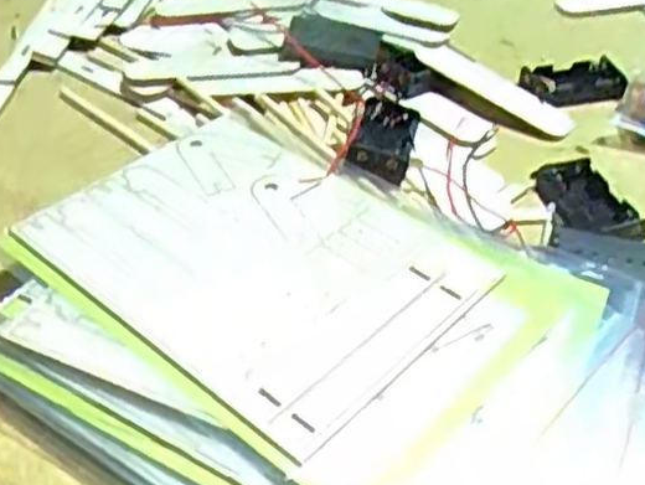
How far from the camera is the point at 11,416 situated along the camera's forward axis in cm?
31.3

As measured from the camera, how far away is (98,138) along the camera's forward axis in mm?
451

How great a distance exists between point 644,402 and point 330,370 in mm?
124

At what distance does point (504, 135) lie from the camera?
0.462 metres

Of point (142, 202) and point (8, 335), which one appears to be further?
point (142, 202)

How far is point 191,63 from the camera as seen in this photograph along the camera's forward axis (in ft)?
1.640

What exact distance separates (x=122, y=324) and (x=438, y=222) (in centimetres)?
15.4

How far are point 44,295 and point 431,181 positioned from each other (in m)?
0.196

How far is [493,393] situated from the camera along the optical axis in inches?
11.83

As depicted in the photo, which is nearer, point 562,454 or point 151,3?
point 562,454

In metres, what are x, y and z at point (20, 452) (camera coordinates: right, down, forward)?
(-0.114, 0.079, 0.306)

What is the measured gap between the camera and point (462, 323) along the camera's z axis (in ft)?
1.062

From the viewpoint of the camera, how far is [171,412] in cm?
29.5

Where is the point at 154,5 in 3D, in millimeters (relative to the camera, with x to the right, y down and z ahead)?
(-116, -163, 555)

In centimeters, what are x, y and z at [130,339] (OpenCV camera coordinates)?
(-7.5, 3.8, 31.4)

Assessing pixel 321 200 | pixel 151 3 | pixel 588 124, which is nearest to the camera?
pixel 321 200

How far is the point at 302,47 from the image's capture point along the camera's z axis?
1.609 feet

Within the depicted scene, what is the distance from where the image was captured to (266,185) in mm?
390

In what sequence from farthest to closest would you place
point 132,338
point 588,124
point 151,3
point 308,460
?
point 151,3, point 588,124, point 132,338, point 308,460

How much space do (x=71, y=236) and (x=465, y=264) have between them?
0.572ft

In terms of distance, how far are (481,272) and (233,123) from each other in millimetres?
164

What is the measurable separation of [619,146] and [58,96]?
1.081 feet

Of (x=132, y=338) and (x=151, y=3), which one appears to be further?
(x=151, y=3)
